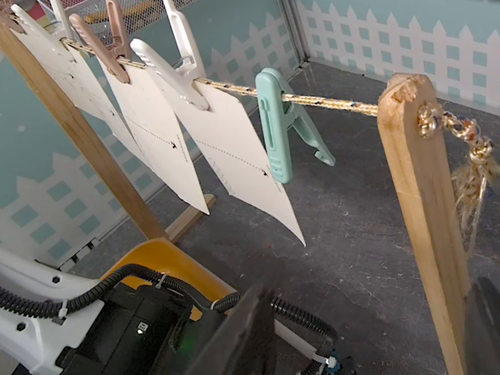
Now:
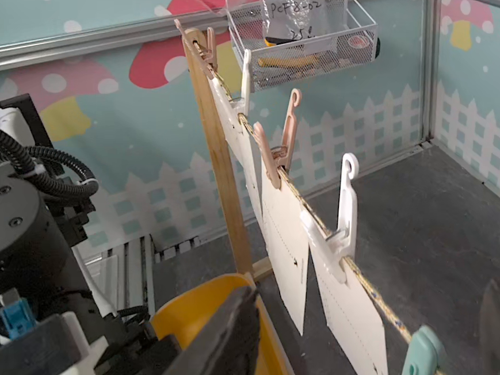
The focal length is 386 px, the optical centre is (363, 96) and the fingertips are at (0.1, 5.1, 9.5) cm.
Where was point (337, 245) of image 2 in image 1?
[185, 70]
